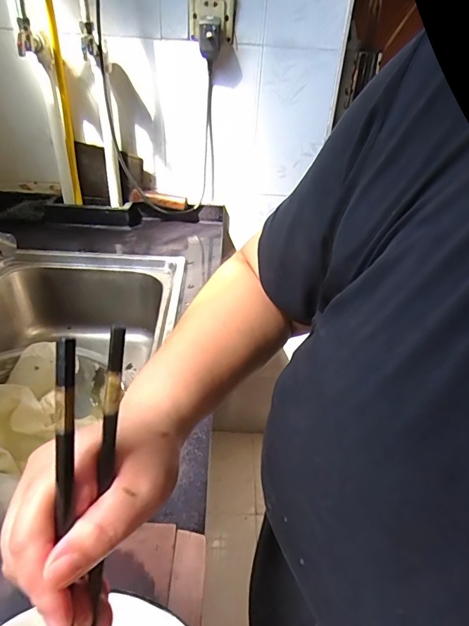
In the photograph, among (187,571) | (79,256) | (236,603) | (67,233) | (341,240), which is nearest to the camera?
(341,240)

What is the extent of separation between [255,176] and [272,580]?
84.3 centimetres

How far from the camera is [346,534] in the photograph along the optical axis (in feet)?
0.602

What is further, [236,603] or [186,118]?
[236,603]

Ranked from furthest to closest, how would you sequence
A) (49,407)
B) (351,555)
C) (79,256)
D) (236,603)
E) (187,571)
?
(236,603), (79,256), (49,407), (187,571), (351,555)

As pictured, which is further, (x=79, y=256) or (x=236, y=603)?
(x=236, y=603)

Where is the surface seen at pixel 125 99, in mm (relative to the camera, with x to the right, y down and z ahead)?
(-222, -436, 866)

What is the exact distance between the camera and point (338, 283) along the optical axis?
9.93 inches

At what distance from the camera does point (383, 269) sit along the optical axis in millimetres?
214

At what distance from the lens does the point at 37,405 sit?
0.656 metres

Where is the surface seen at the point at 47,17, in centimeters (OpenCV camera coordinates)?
(-33.7, -53.1, 76.5)

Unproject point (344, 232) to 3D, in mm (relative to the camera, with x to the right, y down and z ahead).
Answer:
(64, -47, 248)

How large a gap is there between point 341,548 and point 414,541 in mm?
33

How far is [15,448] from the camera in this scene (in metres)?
0.617

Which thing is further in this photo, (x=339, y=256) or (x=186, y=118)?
(x=186, y=118)

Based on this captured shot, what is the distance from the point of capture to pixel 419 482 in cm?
17.0

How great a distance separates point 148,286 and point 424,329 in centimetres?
66.9

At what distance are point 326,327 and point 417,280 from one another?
59 mm

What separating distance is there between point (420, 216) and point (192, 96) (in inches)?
32.36

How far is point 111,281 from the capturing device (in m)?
0.884

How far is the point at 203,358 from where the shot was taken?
30.1cm

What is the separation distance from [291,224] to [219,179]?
2.396 ft

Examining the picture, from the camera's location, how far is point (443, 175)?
204 millimetres
